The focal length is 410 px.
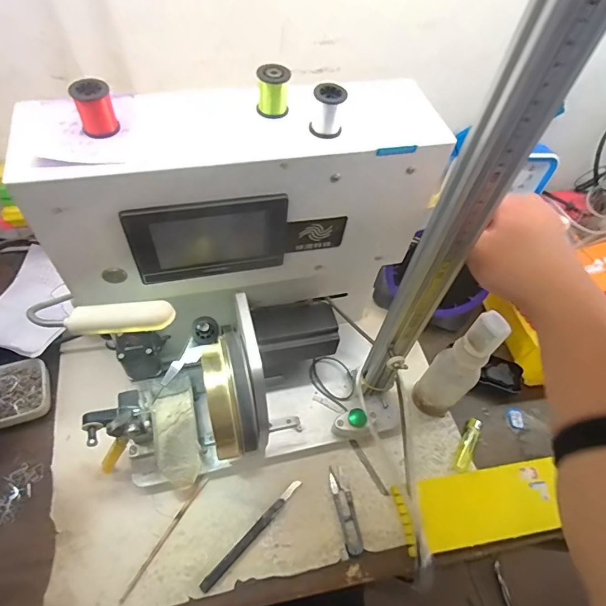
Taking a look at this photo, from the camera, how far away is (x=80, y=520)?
0.451 m

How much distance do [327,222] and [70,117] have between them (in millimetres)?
231

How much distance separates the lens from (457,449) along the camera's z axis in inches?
21.75

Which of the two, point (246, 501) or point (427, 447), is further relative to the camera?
point (427, 447)

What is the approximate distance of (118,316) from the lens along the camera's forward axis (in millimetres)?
313

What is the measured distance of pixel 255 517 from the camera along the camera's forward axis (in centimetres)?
47.1

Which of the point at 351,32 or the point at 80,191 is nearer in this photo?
the point at 80,191

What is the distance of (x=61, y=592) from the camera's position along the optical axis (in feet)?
1.339

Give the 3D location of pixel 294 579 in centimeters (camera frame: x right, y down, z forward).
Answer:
(-1.0, 31.5, 44.0)

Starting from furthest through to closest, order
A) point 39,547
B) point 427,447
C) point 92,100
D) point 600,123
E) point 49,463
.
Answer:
point 600,123
point 427,447
point 49,463
point 39,547
point 92,100

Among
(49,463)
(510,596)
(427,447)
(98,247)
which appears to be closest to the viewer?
(98,247)

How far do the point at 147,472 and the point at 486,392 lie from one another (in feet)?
1.626

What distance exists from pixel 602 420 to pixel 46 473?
0.567 meters

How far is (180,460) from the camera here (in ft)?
1.587

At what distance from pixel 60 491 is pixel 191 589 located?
19.4 centimetres

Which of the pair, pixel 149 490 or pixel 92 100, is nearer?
pixel 92 100

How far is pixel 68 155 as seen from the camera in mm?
299

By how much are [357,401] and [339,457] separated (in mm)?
78

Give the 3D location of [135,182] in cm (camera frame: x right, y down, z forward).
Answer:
(-12.7, -9.0, 31.1)

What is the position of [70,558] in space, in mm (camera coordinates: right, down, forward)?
(-261, 287, 428)

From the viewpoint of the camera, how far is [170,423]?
50.4 cm

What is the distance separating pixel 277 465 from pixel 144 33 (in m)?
0.566

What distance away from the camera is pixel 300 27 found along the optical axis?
0.562m
